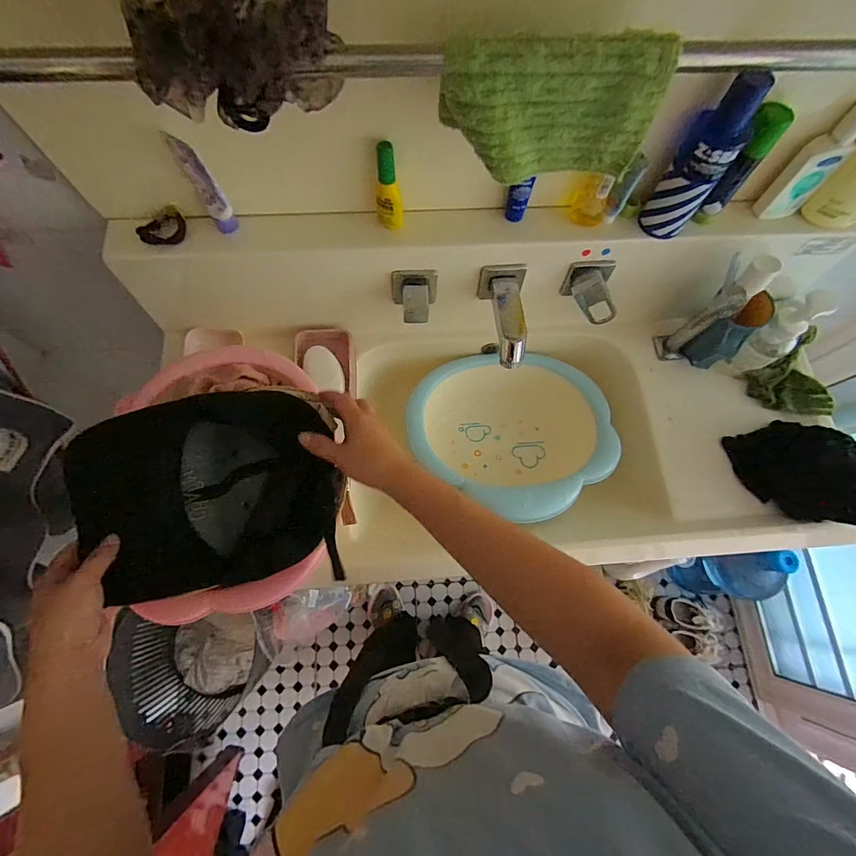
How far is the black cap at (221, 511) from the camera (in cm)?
41.5
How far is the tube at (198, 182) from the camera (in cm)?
47.0
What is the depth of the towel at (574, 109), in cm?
35.3
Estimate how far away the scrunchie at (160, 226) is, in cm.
49.9
